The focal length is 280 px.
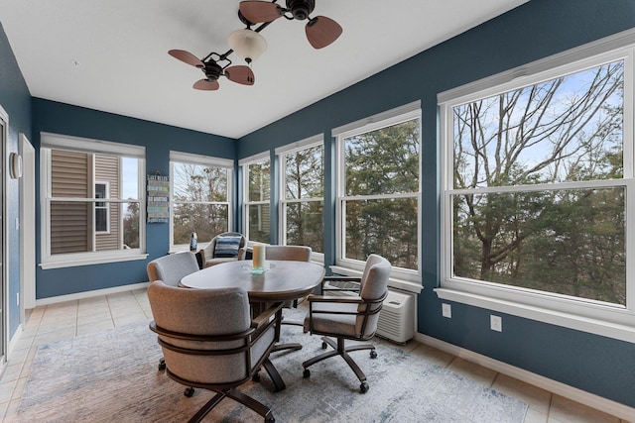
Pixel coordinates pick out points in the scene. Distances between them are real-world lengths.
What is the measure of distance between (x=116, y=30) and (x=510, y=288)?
382 centimetres

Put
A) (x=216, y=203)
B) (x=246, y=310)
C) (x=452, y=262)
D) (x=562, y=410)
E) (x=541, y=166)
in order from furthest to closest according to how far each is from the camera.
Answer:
1. (x=216, y=203)
2. (x=452, y=262)
3. (x=541, y=166)
4. (x=562, y=410)
5. (x=246, y=310)

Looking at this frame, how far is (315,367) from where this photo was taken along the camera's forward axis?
2238 millimetres

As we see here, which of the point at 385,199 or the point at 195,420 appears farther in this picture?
the point at 385,199

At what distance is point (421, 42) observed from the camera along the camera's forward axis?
2.49 meters

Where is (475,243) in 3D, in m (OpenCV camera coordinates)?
(1.38, 0.28, 2.43)

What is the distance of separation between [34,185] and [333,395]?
452cm

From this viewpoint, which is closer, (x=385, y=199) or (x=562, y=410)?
(x=562, y=410)

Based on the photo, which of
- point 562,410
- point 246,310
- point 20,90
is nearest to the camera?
point 246,310

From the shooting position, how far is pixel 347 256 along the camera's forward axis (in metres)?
3.54

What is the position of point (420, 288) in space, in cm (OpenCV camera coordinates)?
(96, 73, 262)

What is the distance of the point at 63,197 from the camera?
399cm

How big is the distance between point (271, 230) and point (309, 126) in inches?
72.5

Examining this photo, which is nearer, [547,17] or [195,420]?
[195,420]

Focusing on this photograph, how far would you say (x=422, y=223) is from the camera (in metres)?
2.67

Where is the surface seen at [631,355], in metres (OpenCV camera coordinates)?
(1.87, 0.86, 1.66)

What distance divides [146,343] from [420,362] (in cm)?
251

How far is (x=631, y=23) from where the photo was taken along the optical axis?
1654 mm

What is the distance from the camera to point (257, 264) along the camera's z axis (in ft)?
7.80

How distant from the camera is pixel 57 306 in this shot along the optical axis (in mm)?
3717

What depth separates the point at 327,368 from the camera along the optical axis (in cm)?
222

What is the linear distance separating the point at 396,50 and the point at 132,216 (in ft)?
14.8

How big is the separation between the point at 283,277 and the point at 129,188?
3.79 meters
